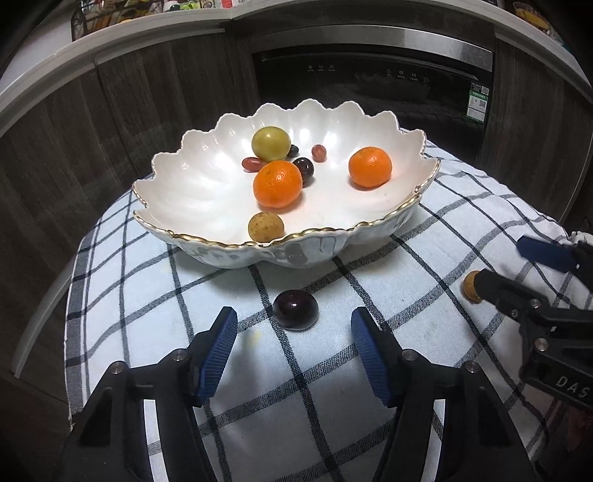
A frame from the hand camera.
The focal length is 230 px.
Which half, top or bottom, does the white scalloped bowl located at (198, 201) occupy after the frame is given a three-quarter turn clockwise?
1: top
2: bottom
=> 2: bottom
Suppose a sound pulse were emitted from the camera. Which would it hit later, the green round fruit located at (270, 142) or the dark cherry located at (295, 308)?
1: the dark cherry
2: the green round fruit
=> 2: the green round fruit
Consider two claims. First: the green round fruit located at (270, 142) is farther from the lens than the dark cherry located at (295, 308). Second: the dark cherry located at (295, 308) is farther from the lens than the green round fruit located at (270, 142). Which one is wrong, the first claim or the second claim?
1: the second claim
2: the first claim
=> 1: the second claim
